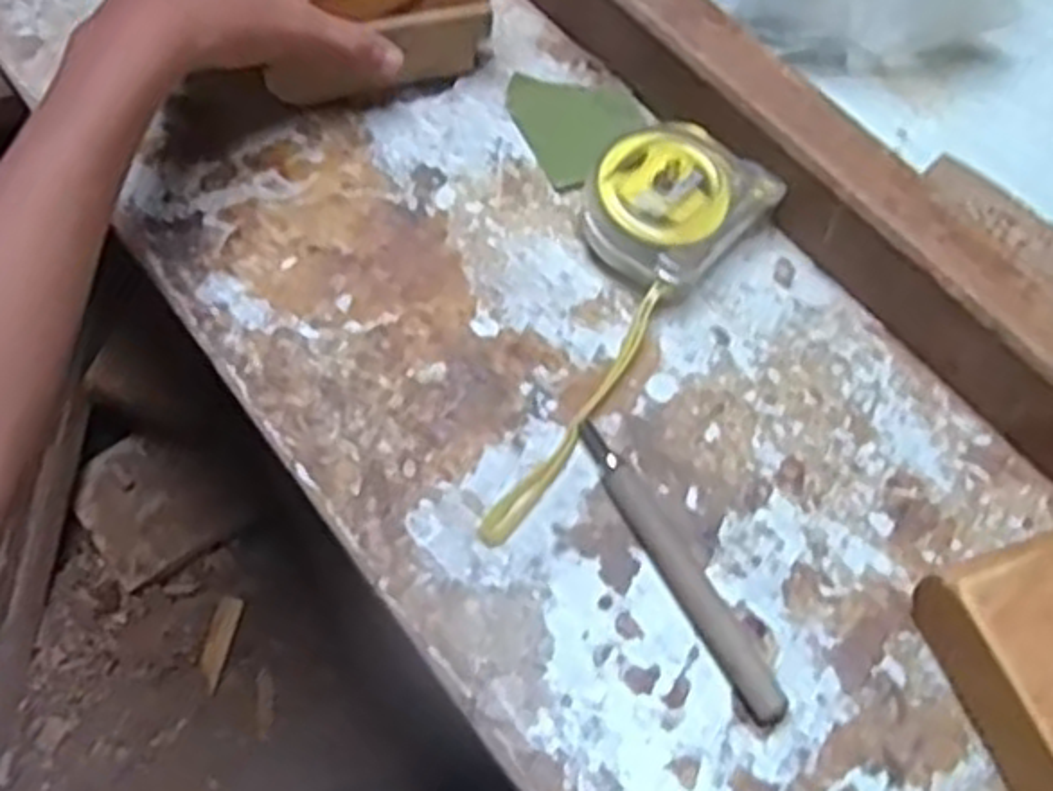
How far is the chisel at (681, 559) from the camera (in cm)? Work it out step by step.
Edges: (586, 422), (779, 719)
Real size ≈ 12.9 cm
Apparent size = √((779 - 586)² + (719 - 422)²) = 354 px
Focal length ≈ 1120 px
Depth = focal length × real size / apparent size = 1120 × 12.9 / 354 = 40.8 cm
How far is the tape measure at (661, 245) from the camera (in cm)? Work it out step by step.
Edges: (771, 172), (477, 535)
Real size ≈ 18.5 cm
Apparent size = √((771 - 477)² + (535 - 172)²) = 467 px
Depth = focal length × real size / apparent size = 1120 × 18.5 / 467 = 44.4 cm
